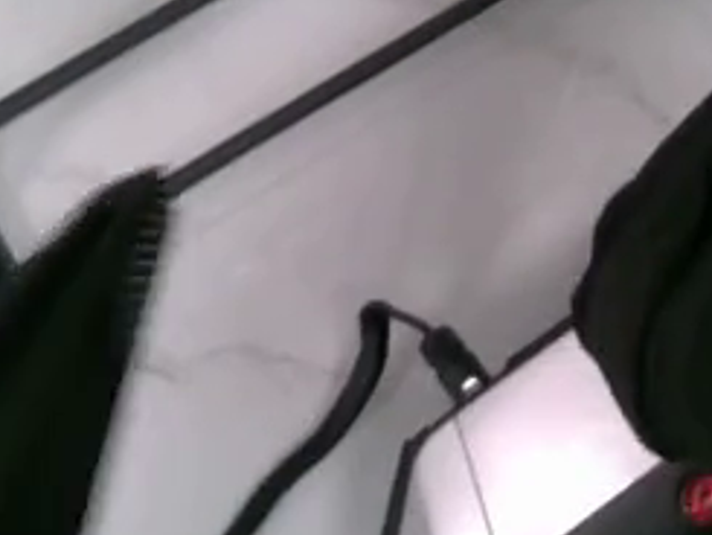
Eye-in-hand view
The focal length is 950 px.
[request] Measure how far the spot at pixel <480, 15> and the spot at pixel <358, 65> are from each other.
1) 6.4 centimeters 2) 3.4 centimeters 3) 11.8 centimeters 4) 22.0 centimeters
[reply] 3
[request] Measure the spot at pixel <562, 513> to the spot at pixel <216, 303>, straight line.
1) 72.7 centimeters 2) 19.2 centimeters 3) 37.3 centimeters
[reply] 3
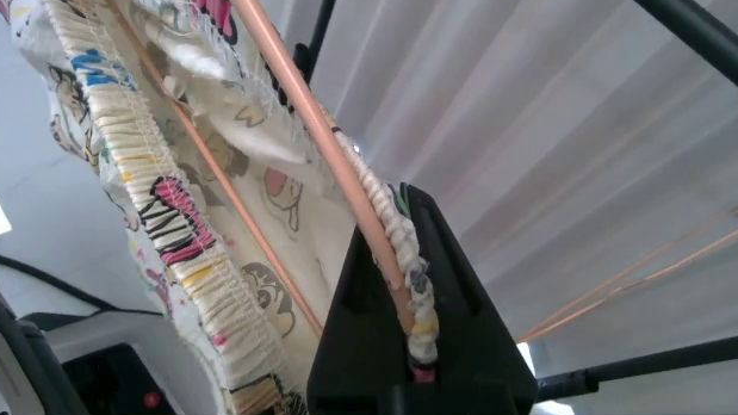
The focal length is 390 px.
[request] Measure how far the spot at pixel <538, 70> and the spot at pixel <585, 94> are from each other.
1) 19.6 centimeters 2) 12.1 centimeters
[reply] 2
[request] Measure the spot at pixel <371, 136> to the spot at pixel <348, 85>, straight line.
1) 30.3 centimeters 2) 19.9 centimeters
[reply] 2
